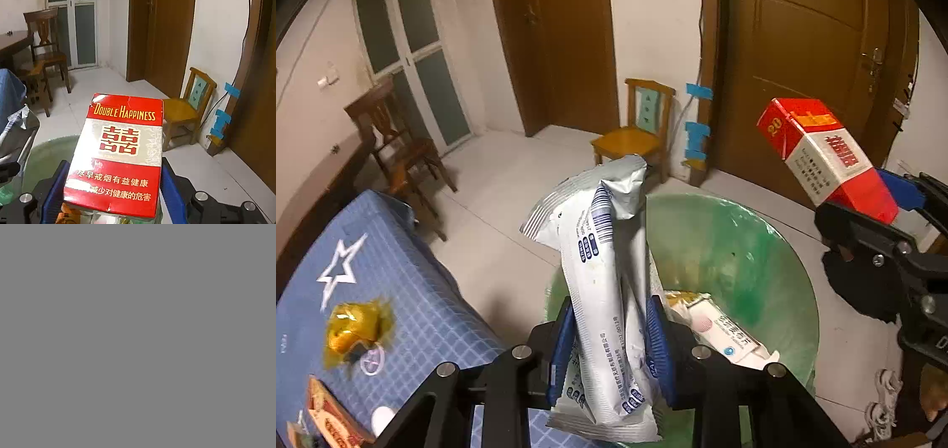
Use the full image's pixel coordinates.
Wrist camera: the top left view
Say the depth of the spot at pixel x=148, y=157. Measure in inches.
Close to 4.0 inches.

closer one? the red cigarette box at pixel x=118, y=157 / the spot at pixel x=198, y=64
The red cigarette box at pixel x=118, y=157 is the nearer one.

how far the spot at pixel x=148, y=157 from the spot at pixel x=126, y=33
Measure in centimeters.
The distance is about 192.0 centimeters.

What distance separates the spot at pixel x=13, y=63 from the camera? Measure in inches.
62.5 inches.

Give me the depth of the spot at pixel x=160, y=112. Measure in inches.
I'd say 4.9 inches.

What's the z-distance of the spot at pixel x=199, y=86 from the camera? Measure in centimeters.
The camera is 109.0 centimeters from the spot at pixel x=199, y=86.

